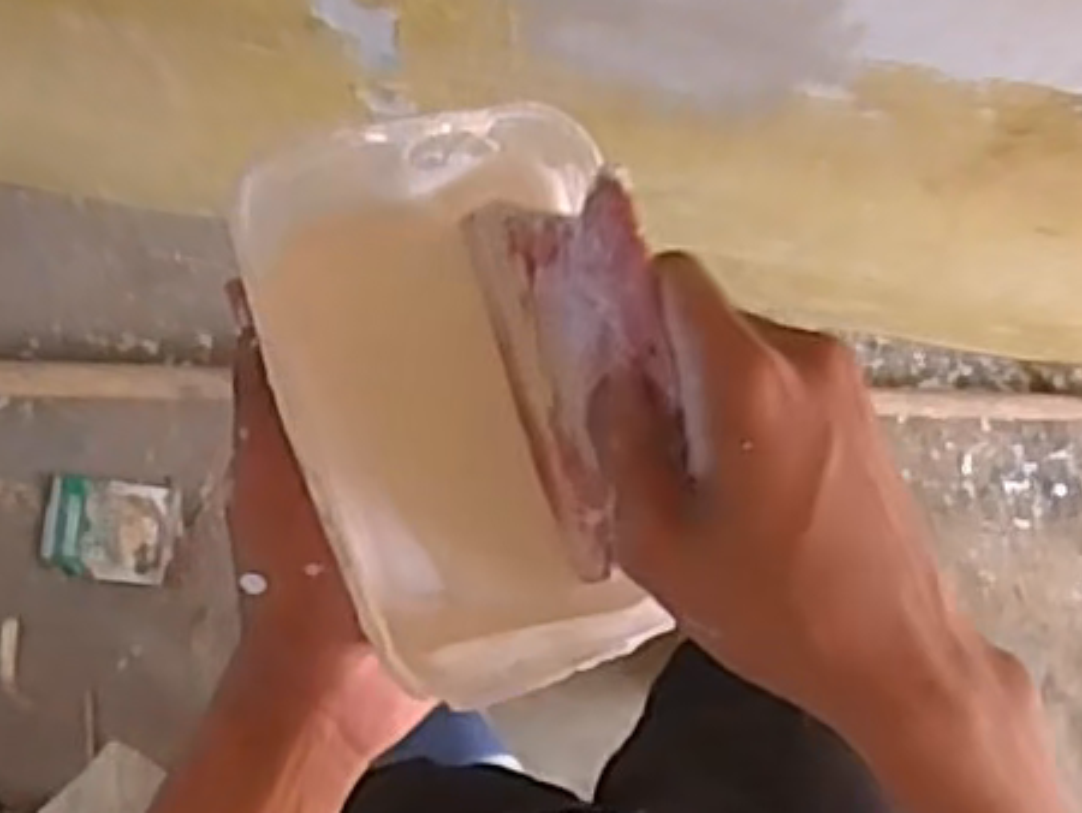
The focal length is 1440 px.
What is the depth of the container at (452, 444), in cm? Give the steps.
Endpoints: (403, 118), (494, 702)
Physical span ~ 18.0 cm
Apparent span = sqrt((494 - 403)**2 + (702 - 118)**2) = 591 px
Distance from the camera = focal length * physical span / apparent span = 1440 * 18.0 / 591 = 43.9 cm
